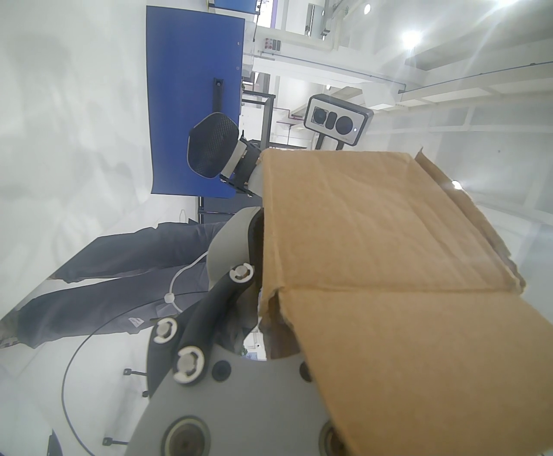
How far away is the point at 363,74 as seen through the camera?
4319 millimetres

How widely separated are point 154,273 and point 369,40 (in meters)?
6.370

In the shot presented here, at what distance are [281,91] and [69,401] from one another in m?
6.778

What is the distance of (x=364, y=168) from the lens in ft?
0.345

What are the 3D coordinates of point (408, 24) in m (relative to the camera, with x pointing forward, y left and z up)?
(3.755, -2.817, 4.092)

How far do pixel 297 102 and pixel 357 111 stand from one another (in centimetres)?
659.2

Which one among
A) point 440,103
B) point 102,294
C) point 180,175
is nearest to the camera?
point 180,175

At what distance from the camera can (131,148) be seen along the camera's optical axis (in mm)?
334

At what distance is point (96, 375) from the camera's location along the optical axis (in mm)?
1259

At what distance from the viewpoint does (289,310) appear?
60 mm

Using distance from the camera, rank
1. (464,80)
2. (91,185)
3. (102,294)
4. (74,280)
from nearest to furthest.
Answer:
(91,185) < (102,294) < (74,280) < (464,80)

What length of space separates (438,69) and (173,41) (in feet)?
19.225

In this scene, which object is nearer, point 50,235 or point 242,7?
point 50,235

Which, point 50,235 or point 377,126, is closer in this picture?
point 50,235

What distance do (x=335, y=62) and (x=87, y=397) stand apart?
6238mm

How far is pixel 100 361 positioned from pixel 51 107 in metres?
1.778

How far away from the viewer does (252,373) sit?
0.056 metres

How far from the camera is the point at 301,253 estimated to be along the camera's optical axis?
2.87 inches

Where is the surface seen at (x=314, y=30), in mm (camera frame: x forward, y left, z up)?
(4629, -1087, 4666)

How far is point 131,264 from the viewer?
80.0cm

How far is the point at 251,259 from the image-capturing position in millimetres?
94

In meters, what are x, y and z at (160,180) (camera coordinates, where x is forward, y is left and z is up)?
(0.510, 0.270, 0.119)

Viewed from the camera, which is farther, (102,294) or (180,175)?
(102,294)
